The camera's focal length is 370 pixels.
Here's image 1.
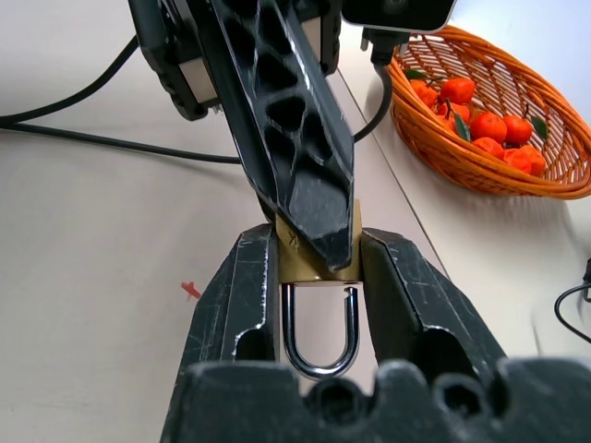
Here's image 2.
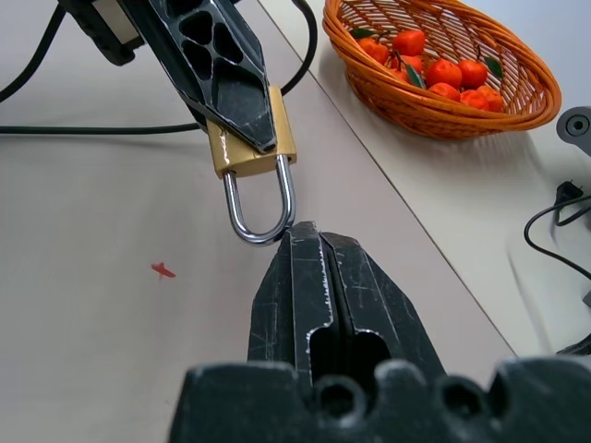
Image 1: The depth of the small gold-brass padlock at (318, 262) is 8.8 cm.
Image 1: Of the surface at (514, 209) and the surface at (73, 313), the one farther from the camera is the surface at (514, 209).
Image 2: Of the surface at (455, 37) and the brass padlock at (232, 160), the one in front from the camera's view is the brass padlock at (232, 160).
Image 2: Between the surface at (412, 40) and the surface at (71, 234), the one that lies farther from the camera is the surface at (412, 40).
